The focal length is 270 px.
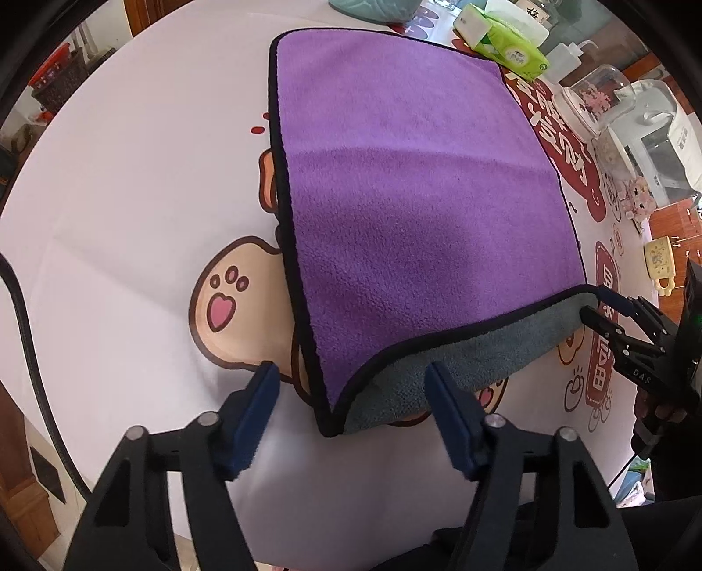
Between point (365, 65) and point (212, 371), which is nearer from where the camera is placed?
point (212, 371)

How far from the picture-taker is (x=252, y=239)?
13.6cm

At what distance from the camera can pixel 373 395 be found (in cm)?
12.6

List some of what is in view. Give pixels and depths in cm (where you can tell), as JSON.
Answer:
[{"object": "black cable", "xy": [26, 334]}, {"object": "purple towel", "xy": [408, 184], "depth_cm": 15.9}, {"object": "grey strip", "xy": [460, 369], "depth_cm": 14.5}]

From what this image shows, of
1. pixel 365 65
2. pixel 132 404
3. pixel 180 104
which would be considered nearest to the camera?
pixel 132 404

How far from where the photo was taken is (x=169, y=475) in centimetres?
10.8

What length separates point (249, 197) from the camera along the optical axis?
138mm

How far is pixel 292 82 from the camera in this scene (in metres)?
0.15

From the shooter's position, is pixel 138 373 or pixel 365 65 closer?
pixel 138 373

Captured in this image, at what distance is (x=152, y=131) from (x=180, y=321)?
14.0cm

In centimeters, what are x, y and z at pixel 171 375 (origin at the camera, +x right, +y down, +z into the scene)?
(-9.5, 4.2, 11.7)

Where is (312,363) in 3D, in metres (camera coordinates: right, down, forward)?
(-0.018, 0.033, 0.131)

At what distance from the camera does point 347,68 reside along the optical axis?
0.528 ft

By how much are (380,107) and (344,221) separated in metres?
0.10

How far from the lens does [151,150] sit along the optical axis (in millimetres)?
124

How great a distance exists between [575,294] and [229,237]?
0.28 metres

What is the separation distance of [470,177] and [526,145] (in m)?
0.12

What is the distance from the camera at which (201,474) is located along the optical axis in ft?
0.17
